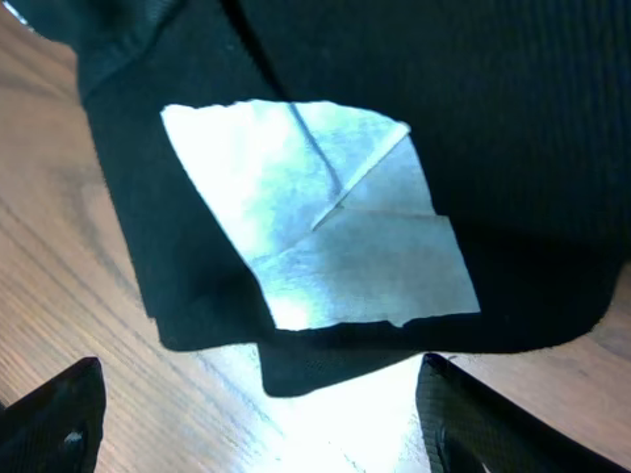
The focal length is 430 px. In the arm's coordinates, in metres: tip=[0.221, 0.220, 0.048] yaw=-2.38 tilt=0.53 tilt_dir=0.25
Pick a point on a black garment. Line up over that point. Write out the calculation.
Black garment: pixel (531, 86)
Spot straight below the gripper: (338, 307)
Offset right in the image ~ 0.051 m
Offset up in the image ~ 0.071 m
Image right, in the arm's axes = (cos(yaw), sin(yaw)) = (cos(-2.38), sin(-2.38)) = (-0.724, -0.690)
Image up, in the arm's axes = (-sin(yaw), cos(yaw)) = (0.690, -0.724)
Move = offset right * image right + offset up * image up = 0.051 * (-0.724, -0.690) + 0.071 * (0.690, -0.724) = (0.012, -0.087) m
New position = tip + move = (0.221, 0.220) + (0.012, -0.087) = (0.233, 0.133) m
Length of the move = sqrt(0.012**2 + (-0.087)**2) = 0.088 m
Already lined up (within 0.02 m)? 0.088 >= 0.02, so no
